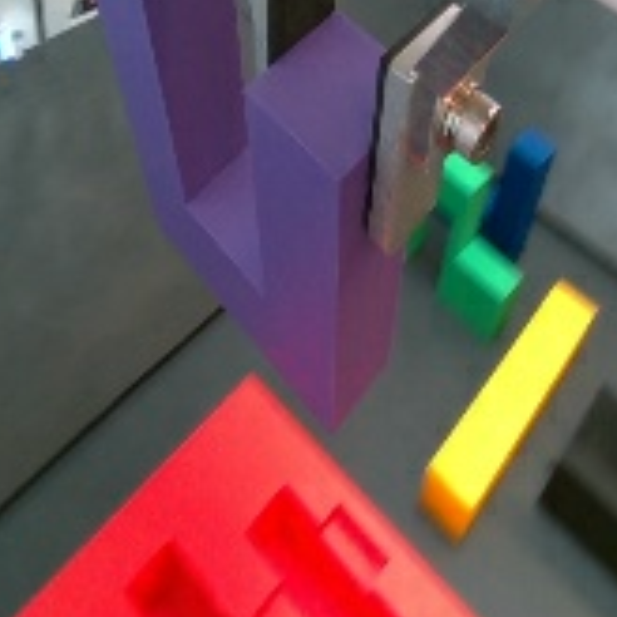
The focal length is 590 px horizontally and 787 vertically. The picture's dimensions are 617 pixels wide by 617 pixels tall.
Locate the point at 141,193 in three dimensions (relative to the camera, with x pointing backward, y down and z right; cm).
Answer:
(-47.3, -7.0, -13.5)

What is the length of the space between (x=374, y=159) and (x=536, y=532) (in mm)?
374

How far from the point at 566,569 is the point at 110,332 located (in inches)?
14.25

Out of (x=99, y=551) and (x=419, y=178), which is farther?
(x=99, y=551)

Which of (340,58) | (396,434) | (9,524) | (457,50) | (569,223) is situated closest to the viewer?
(457,50)

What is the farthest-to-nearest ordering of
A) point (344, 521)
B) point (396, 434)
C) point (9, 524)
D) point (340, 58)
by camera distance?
point (396, 434) > point (9, 524) > point (344, 521) > point (340, 58)

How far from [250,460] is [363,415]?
0.123 metres

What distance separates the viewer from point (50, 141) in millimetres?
430

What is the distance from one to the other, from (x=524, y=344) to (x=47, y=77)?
0.402m

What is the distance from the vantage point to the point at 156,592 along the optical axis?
0.374 m

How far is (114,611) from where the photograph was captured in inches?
13.15

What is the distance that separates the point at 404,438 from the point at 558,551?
0.125 m

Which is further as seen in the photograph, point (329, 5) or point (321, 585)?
point (321, 585)

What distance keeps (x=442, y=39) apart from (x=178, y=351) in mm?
415

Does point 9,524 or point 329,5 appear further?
point 9,524

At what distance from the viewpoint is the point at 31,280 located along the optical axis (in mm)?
424

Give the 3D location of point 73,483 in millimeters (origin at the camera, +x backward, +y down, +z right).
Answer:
(-430, 95, -171)

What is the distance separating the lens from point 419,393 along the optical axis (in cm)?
49.4

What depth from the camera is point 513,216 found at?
0.541 m

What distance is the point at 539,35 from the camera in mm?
625

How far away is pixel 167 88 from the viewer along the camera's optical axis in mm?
173

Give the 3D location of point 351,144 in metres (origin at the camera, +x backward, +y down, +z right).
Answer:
(-0.128, -0.027, 0.009)

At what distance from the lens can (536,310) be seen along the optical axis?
55.2cm
